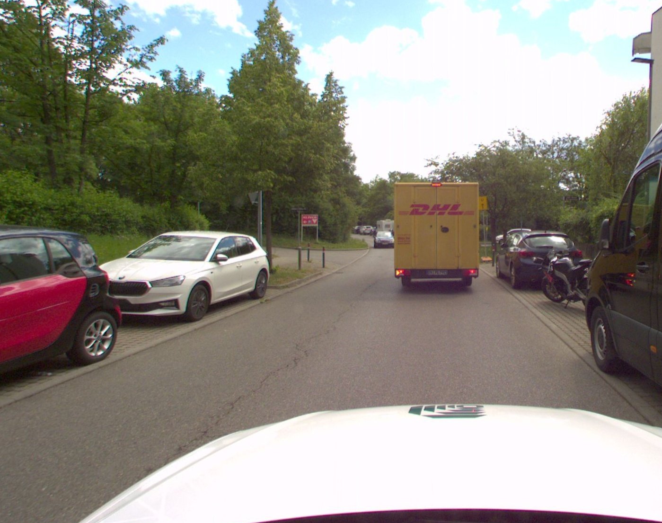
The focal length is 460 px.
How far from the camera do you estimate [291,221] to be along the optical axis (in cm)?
3553

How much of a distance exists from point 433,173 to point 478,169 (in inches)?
106

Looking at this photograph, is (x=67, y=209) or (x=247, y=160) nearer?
(x=247, y=160)

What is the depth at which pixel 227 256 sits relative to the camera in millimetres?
9393

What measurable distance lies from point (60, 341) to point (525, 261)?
346 inches

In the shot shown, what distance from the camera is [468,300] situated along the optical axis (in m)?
9.53

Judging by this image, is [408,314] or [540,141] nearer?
[408,314]

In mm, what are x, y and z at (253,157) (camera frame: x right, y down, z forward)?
(-2047, -2973, 13919)

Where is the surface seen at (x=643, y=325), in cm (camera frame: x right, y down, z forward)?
(257, 54, 335)

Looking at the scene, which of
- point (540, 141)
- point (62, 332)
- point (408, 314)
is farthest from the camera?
point (540, 141)

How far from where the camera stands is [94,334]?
20.1 feet

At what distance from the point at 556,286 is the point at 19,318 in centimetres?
786

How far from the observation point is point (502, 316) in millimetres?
7595

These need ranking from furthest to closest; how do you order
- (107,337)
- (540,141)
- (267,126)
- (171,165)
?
(540,141), (171,165), (267,126), (107,337)

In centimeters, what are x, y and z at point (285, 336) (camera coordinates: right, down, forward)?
(-57, 107, 712)

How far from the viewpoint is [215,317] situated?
889 cm

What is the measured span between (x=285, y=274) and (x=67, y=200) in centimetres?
729

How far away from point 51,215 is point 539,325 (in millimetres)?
14720

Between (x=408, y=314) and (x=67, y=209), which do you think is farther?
(x=67, y=209)

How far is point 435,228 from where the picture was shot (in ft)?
35.2

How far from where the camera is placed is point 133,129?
18.7m

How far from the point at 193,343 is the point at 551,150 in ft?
152

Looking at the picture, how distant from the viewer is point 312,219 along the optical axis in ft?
114
